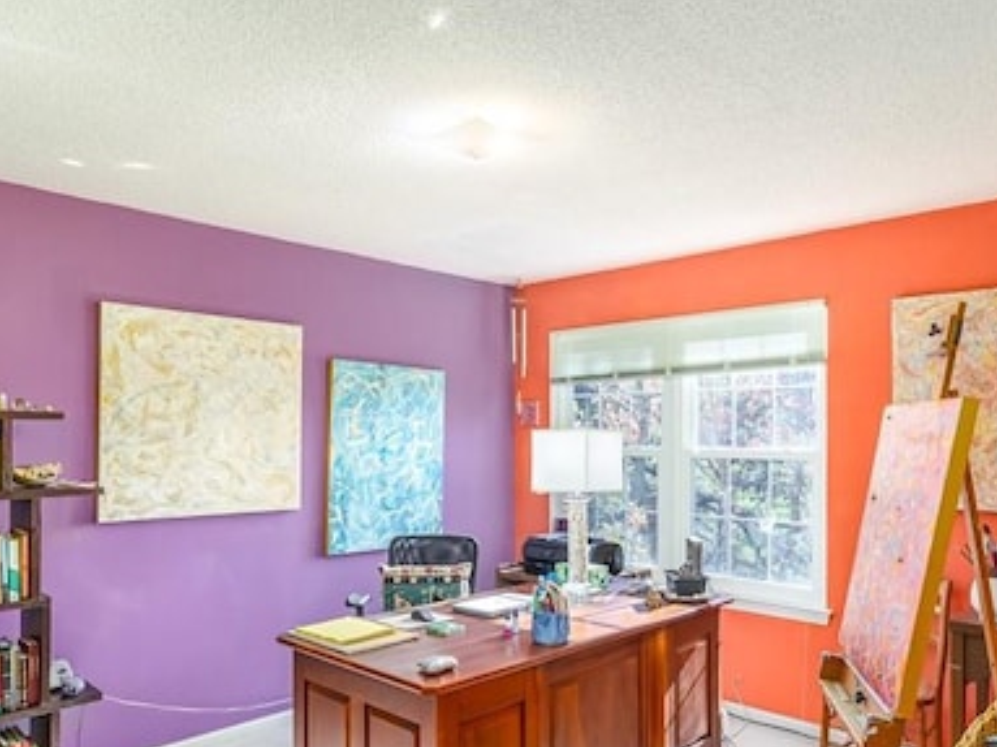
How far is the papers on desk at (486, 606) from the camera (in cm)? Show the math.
Endpoints: (451, 608), (529, 605)
Real size ≈ 31.3 cm
Apparent size = √((529 − 451)² + (608 − 605)²) = 78 px
Focal length ≈ 780 px
Distance from the camera = focal length × real size ÷ apparent size = 780 × 31.3 ÷ 78 = 313.0 cm
